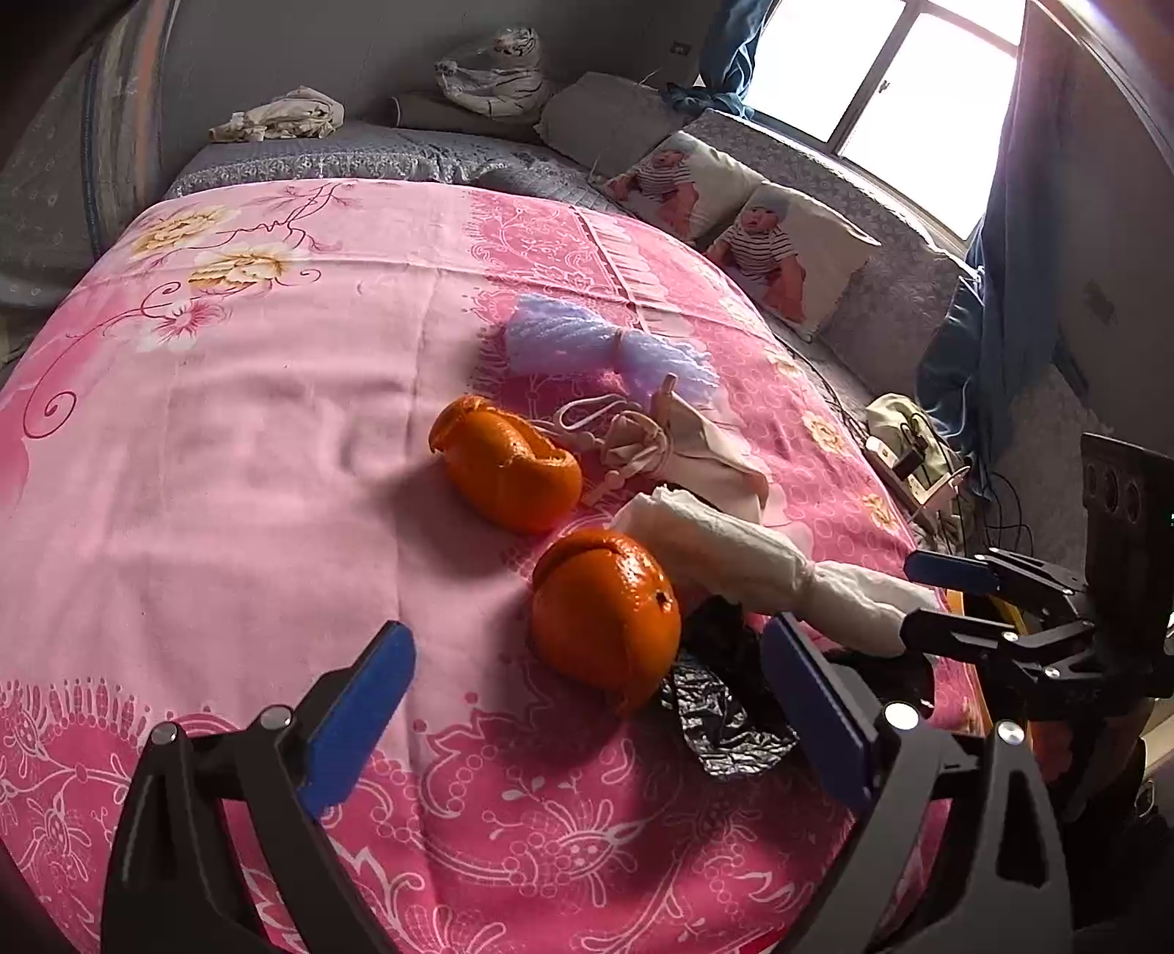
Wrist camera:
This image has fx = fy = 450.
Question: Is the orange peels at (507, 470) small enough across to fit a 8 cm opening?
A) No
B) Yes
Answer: B

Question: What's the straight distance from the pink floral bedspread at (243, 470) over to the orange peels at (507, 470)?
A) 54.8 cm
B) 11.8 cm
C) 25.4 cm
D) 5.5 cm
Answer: B

